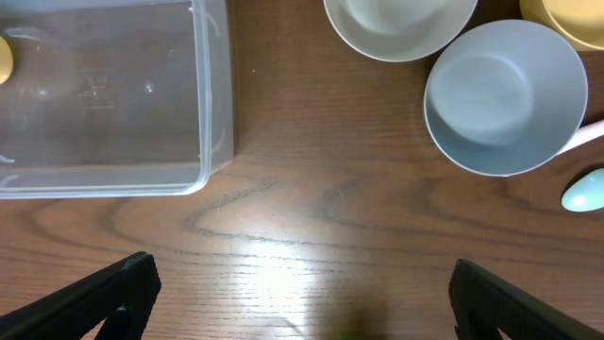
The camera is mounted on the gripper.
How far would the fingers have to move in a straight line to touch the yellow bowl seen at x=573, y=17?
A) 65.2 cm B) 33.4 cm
B
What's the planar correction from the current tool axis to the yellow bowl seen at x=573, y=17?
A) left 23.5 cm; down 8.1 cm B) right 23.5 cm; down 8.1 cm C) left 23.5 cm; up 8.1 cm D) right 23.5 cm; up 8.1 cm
D
